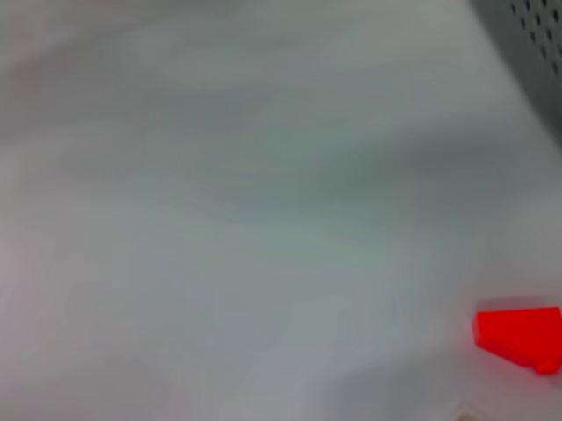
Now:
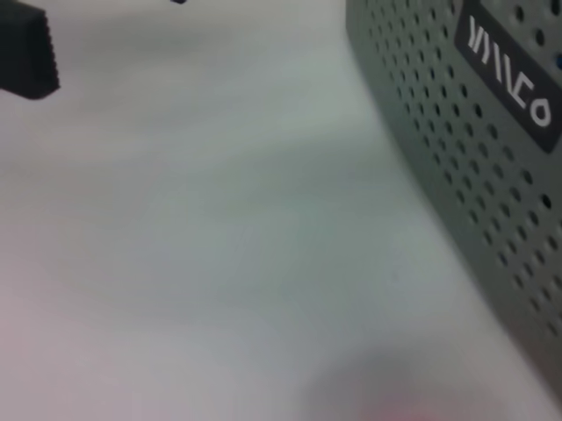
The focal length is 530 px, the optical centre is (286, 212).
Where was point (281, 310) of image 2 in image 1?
[390, 204]
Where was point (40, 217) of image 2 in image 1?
[176, 133]
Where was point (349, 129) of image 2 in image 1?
[452, 43]
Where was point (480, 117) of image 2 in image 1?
out of view
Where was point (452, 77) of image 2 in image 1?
out of view
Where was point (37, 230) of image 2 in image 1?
[174, 144]
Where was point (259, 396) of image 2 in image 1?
[372, 273]
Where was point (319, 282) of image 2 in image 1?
[425, 180]
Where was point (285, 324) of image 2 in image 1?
[394, 215]
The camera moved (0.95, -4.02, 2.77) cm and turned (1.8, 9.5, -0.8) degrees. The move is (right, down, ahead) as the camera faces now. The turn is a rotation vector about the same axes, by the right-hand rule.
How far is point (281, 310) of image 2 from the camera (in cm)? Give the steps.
In image 1: (390, 204)
Lens distortion: small
Corrected for the turn = (390, 204) rotated by (-1.8, -9.5, 0.8) degrees = (301, 222)
Shift in y = 222 - 310 = -88 px
Pixels from centre = 222 - 212 = 10 px
Depth = (focal length * move down - pixels from centre * move ahead) / shift = (530 * (-4.02) - 10 * 2.77) / (-88) = (-2130.6 - 27.7) / (-88) = -2158.3 / (-88) = 24.5 cm
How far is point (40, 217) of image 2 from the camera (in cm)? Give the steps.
In image 1: (176, 133)
Lens distortion: small
Corrected for the turn = (176, 133) rotated by (-1.8, -9.5, 0.8) degrees = (82, 144)
Shift in y = 144 - 217 = -73 px
Pixels from centre = 144 - 212 = -68 px
Depth = (focal length * move down - pixels from centre * move ahead) / shift = (530 * (-4.02) - (-68) * 2.77) / (-73) = (-2130.6 - (-188.36)) / (-73) = -1942.24 / (-73) = 26.6 cm
